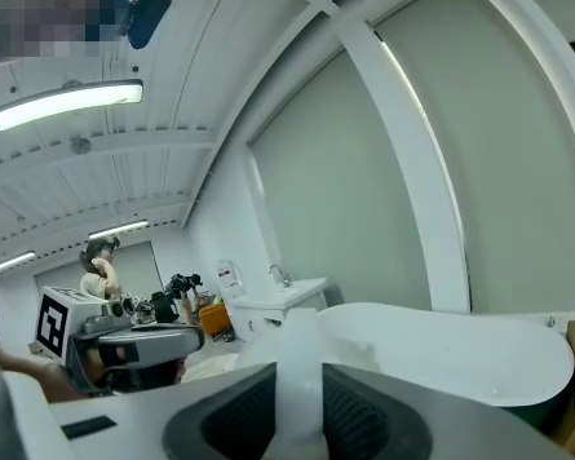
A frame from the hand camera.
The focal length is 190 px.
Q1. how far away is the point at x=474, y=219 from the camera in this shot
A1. 0.78 m

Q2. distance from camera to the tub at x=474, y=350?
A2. 0.61 m

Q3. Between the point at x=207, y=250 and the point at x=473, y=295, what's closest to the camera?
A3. the point at x=473, y=295

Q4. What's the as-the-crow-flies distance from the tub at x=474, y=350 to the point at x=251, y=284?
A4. 2.38 m

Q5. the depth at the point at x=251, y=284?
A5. 2.50 m

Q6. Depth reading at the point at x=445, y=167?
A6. 0.88 m

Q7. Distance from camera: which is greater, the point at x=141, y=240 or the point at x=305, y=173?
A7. the point at x=141, y=240

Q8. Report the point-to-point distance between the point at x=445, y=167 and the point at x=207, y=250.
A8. 3.81 m

